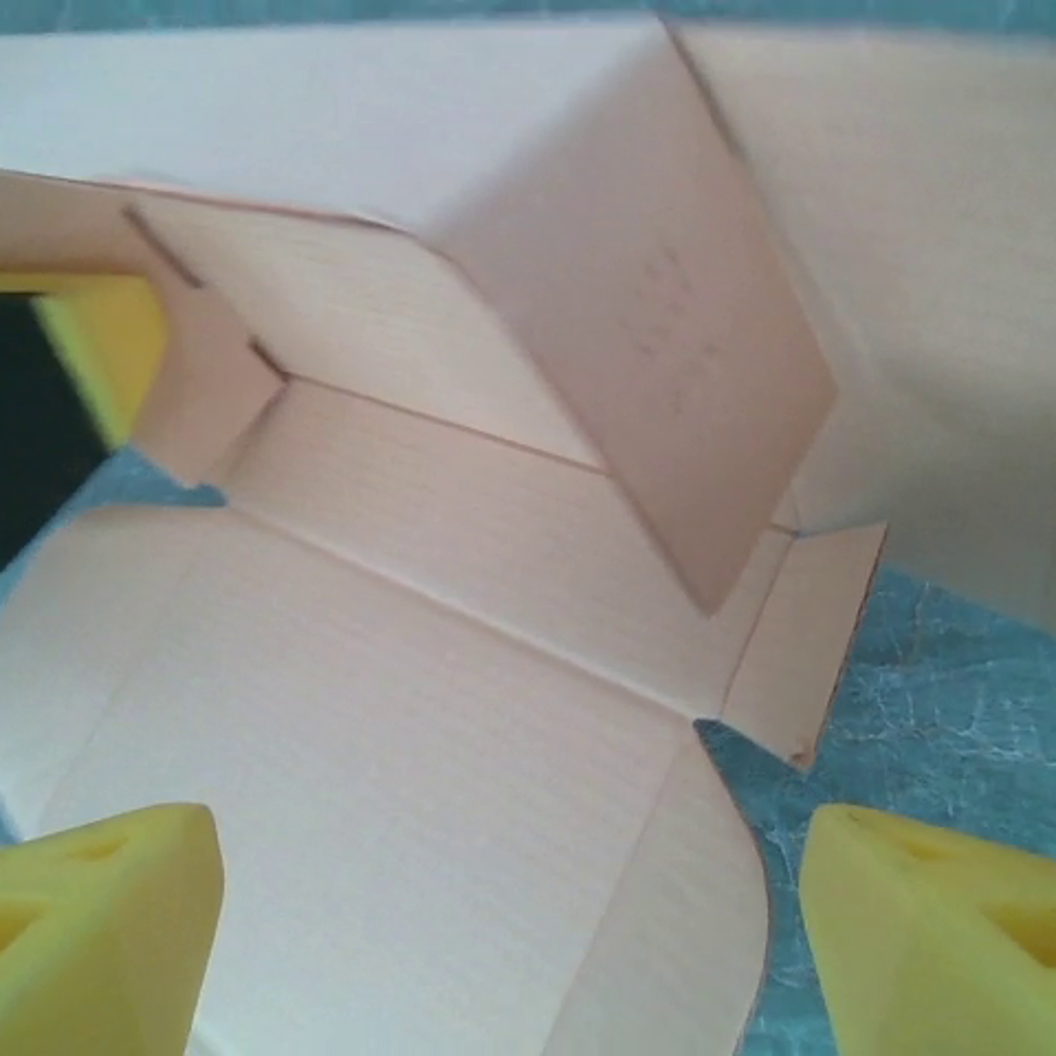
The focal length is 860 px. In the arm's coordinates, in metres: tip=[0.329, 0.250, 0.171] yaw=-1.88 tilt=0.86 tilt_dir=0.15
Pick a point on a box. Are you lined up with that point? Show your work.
Box: pixel (368, 727)
Going straight down, the gripper lands at: (681, 819)
Gap right in the image ≈ -0.067 m
Gap up in the image ≈ 0.017 m
Image right, in the arm's axes = (cos(yaw), sin(yaw)) = (cos(-1.88), sin(-1.88)) = (-0.304, -0.953)
Image up, in the arm's axes = (-sin(yaw), cos(yaw)) = (0.953, -0.304)
Move = gap right · image right + gap up · image up = -0.067 · (-0.304, -0.953) + 0.017 · (0.953, -0.304) = (0.037, 0.059) m
New position = tip + move = (0.329, 0.250) + (0.037, 0.059) = (0.366, 0.309) m
Distance to move = √(0.037² + 0.059²) = 0.070 m
Lined up (within 0.02 m)? 0.070 ≥ 0.02, so no
